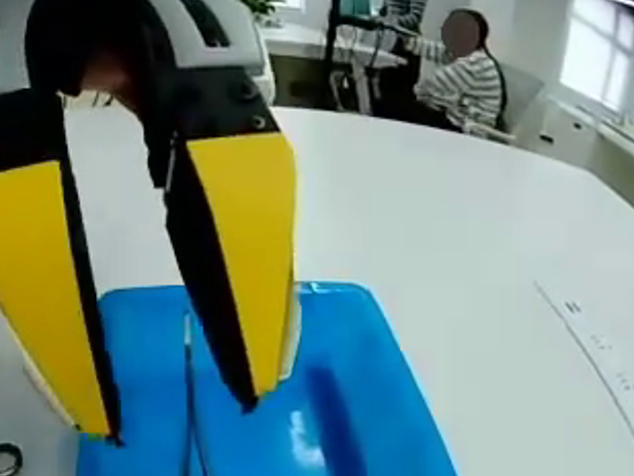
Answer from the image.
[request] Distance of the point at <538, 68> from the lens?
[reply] 382.6 centimeters
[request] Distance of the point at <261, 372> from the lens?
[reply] 7.4 centimeters
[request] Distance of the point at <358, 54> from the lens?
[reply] 196.0 centimeters
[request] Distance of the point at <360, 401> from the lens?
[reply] 18.6 centimeters
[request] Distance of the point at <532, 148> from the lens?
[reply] 365.8 centimeters
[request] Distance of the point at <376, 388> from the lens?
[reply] 17.6 centimeters
